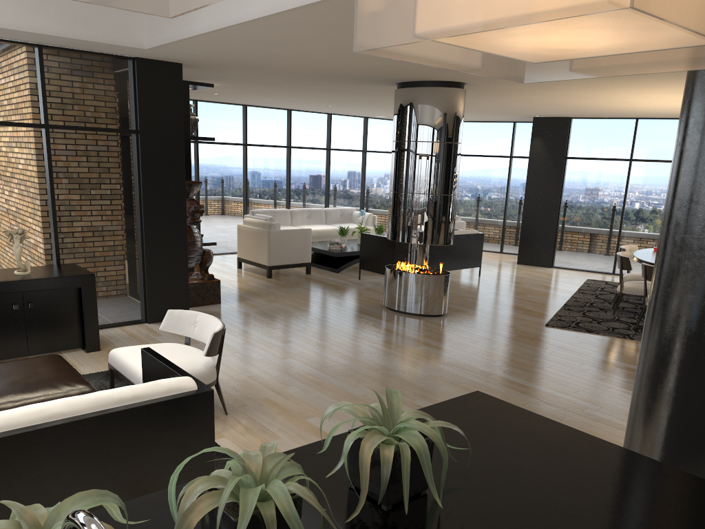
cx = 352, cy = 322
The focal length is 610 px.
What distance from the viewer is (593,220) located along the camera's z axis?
36.6 feet

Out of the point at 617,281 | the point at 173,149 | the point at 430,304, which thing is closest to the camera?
the point at 173,149

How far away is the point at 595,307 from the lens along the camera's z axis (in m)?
8.35

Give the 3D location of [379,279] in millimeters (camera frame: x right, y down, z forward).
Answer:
(427, -700, 9794)

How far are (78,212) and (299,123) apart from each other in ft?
22.4

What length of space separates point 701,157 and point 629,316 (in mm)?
6044

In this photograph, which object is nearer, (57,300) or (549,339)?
(57,300)

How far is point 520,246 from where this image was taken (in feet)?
38.6

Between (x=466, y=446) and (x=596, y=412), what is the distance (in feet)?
11.3

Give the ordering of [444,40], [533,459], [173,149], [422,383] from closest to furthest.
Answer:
1. [444,40]
2. [533,459]
3. [422,383]
4. [173,149]

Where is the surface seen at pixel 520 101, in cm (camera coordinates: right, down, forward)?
(238, -314, 864)

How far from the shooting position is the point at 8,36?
203 inches

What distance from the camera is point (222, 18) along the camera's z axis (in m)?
4.43

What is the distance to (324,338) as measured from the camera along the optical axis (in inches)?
254

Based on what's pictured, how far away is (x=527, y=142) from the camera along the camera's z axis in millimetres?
12550

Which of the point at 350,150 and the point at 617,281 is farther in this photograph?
the point at 350,150

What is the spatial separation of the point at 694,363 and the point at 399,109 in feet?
17.9

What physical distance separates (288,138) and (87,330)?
24.4 ft

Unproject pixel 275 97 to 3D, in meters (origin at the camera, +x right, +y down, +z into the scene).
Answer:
(-1.22, -3.54, 9.56)

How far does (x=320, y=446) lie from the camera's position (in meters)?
1.70

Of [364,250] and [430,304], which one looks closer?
[430,304]

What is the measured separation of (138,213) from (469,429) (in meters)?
5.50

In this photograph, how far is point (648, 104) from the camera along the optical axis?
27.2 feet
